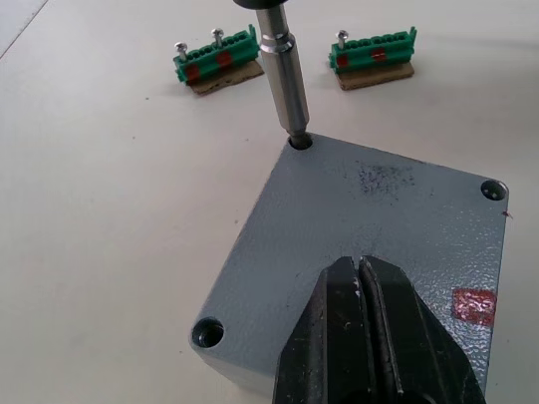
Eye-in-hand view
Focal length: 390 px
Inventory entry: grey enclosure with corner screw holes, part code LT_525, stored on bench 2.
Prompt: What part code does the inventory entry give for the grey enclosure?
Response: Part code LT_525

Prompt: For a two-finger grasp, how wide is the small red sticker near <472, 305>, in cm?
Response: 1.1

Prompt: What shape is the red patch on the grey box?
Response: The red patch is roughly rectangular.

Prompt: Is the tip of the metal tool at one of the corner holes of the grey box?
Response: Yes, the tool's tip is at a corner hole of the grey box.

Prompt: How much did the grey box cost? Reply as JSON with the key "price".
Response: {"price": "can't tell from the photo"}

